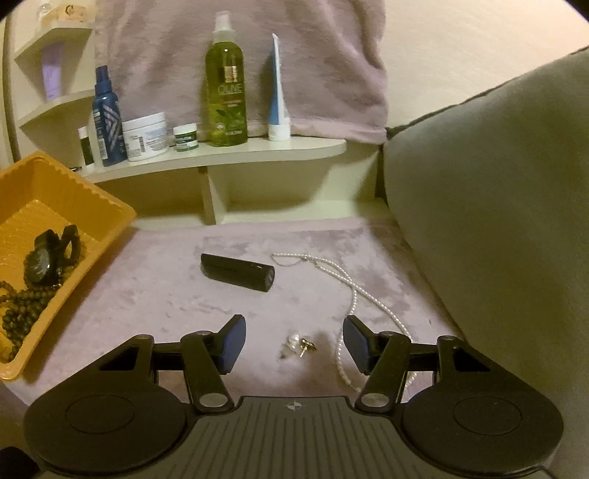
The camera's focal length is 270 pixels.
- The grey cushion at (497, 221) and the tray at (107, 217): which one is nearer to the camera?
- The grey cushion is closest.
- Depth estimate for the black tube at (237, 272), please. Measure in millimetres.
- Roughly 245 millimetres from the viewpoint.
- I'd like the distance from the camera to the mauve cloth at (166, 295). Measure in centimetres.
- The mauve cloth at (166, 295) sits about 23.8 centimetres away.
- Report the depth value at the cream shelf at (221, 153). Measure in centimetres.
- The cream shelf at (221, 153) sits about 28.8 centimetres away.
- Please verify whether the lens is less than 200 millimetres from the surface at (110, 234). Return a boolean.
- false
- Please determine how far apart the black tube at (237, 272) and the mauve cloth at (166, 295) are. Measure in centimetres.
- Approximately 7.4 centimetres.
